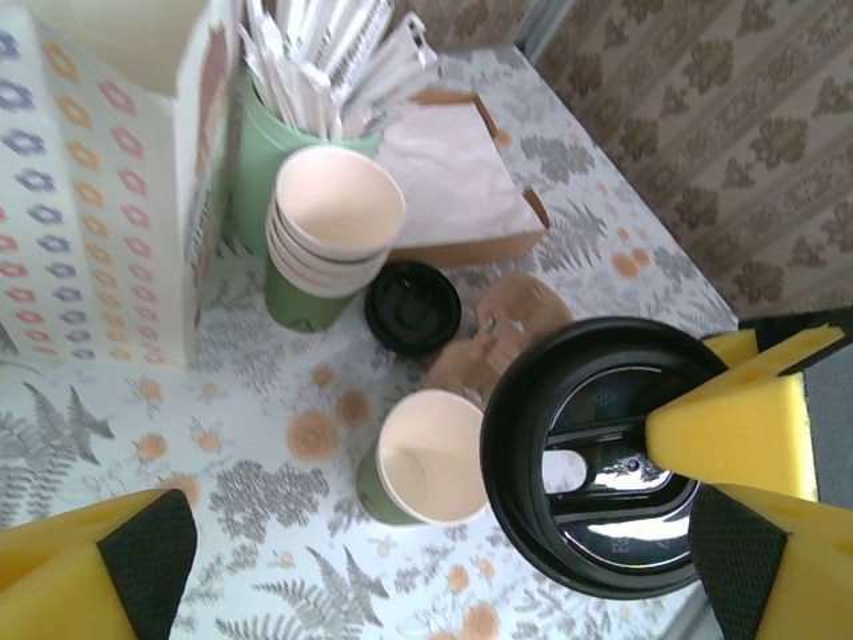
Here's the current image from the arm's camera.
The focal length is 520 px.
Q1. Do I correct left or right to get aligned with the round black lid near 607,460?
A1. Pretty sure it's right.

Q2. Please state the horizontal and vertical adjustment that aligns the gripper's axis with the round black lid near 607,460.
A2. It's 5.1 centimetres to the right and 3.3 centimetres down.

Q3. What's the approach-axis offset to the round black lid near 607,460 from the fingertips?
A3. It's 5.2 centimetres.

